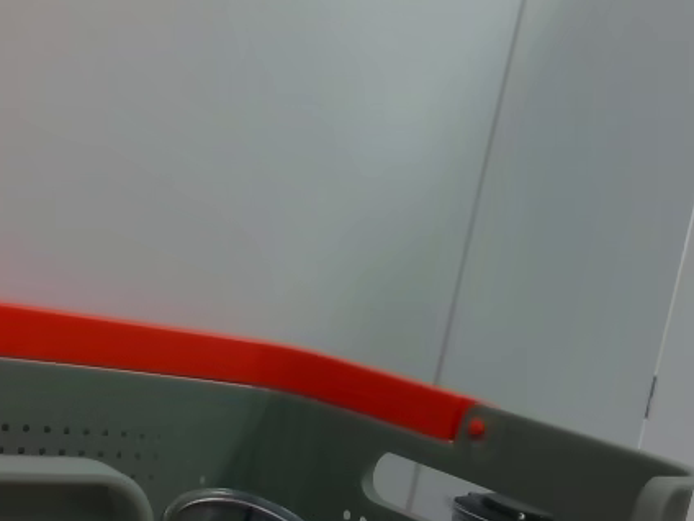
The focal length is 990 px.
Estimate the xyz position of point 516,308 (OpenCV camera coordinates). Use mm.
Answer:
(128, 37, 760)

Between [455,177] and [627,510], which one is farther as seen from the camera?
[455,177]

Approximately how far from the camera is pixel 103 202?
471 mm

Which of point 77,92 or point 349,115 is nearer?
point 77,92

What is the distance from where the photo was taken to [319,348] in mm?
598

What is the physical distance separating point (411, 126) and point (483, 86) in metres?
0.079

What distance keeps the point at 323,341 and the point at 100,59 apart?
0.224m

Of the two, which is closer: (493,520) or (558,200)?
(493,520)

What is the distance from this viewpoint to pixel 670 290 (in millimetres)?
989

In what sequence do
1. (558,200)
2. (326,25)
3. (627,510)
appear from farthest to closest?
(558,200) → (326,25) → (627,510)

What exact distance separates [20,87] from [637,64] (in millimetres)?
567

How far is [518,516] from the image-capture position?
611mm

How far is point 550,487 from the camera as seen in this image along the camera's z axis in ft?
1.419

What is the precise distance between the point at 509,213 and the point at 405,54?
6.67 inches

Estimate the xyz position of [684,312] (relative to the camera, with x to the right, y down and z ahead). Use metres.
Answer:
(0.327, 0.050, 0.986)

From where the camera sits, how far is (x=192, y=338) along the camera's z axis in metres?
0.498

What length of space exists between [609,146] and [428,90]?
0.834 ft

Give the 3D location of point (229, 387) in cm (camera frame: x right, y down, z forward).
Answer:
(-6.1, 6.6, 51.4)

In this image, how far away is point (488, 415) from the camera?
0.469 meters

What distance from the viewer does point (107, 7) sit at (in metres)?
0.457

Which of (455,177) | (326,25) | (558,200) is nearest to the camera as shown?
(326,25)

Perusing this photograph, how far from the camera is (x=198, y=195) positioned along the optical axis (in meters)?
0.512

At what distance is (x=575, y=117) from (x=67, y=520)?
66.4 centimetres
